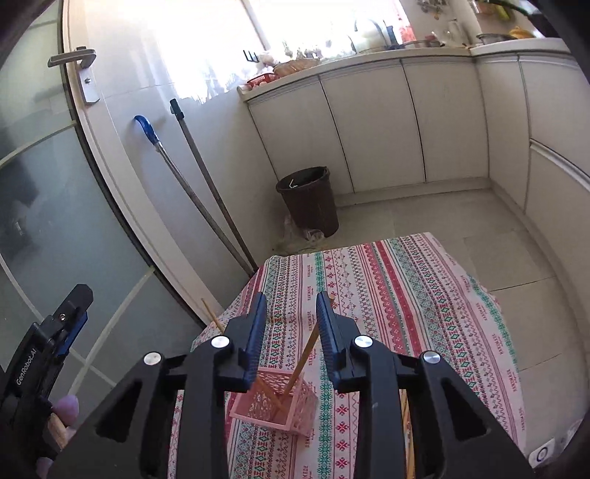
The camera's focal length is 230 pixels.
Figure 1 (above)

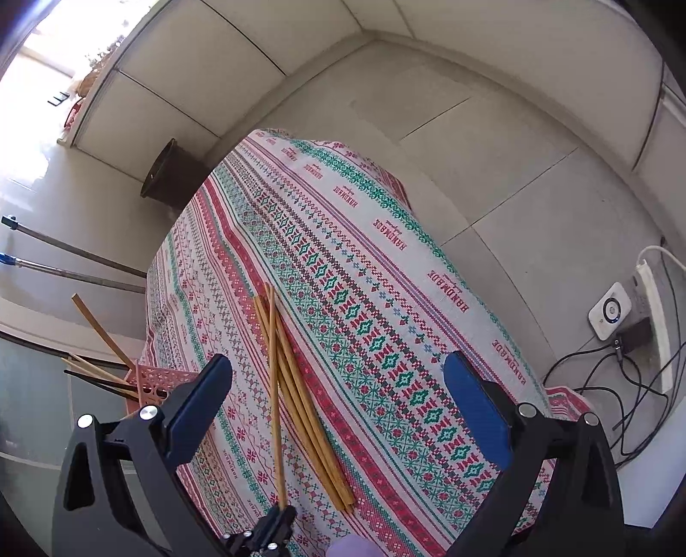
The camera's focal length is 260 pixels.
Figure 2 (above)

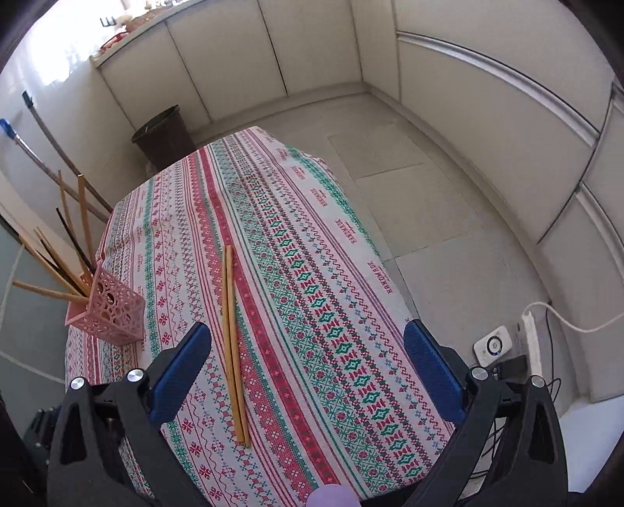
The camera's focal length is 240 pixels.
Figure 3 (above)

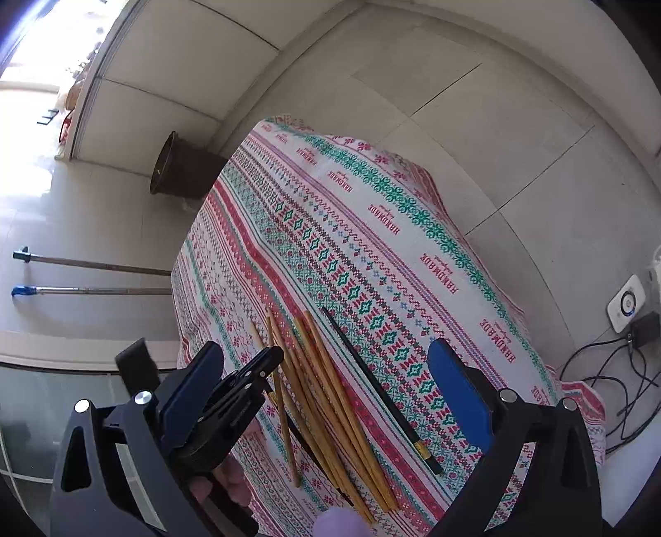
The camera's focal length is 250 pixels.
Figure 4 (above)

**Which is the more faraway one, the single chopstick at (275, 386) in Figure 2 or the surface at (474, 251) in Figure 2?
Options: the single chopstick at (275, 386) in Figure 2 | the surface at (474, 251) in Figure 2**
the surface at (474, 251) in Figure 2

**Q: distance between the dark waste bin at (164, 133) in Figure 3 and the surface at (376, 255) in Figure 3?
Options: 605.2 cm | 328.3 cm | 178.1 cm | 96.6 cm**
96.6 cm

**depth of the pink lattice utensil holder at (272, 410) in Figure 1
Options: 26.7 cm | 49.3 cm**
26.7 cm

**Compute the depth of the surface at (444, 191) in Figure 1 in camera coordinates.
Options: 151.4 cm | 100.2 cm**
100.2 cm

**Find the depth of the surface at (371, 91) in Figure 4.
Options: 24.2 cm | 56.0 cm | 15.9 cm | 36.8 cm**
56.0 cm

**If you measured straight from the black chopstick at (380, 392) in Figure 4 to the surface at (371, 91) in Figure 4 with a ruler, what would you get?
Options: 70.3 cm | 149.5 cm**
70.3 cm

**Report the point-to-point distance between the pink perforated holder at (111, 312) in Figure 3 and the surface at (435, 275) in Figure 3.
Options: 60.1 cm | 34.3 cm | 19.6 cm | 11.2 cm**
60.1 cm

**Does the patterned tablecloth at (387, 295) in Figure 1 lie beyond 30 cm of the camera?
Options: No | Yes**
Yes

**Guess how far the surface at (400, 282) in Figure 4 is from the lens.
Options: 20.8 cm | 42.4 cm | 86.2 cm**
20.8 cm

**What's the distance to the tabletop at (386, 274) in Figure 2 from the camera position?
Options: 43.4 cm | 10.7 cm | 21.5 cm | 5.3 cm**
21.5 cm

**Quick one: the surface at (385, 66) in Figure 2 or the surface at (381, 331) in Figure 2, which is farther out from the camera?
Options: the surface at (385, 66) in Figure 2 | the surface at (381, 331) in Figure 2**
the surface at (385, 66) in Figure 2

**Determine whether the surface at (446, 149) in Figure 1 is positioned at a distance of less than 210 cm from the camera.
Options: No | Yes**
Yes

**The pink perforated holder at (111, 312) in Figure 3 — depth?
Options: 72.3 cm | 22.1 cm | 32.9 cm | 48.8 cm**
22.1 cm

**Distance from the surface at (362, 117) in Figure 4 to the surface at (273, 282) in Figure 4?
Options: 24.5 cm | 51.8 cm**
51.8 cm

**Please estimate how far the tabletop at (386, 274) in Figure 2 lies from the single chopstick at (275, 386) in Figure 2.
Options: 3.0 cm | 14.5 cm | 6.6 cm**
14.5 cm

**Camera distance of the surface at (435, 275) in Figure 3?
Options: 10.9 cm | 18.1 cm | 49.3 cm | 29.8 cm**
49.3 cm

